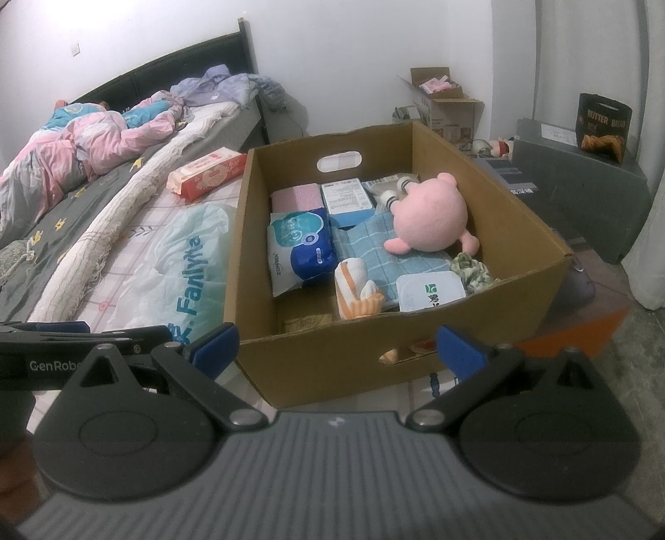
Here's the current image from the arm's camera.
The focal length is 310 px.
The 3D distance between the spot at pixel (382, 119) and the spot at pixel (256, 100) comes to 0.83 m.
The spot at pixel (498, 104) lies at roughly 1.29 m from the camera.
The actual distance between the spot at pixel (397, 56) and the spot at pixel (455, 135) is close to 0.62 m.
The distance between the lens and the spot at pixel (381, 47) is 1.58 m.
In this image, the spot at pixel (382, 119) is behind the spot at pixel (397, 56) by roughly 0.28 m.
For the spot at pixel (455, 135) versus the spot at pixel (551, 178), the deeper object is the spot at pixel (455, 135).
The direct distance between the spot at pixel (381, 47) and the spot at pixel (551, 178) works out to 1.32 m.
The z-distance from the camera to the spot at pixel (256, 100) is 1.75 m.
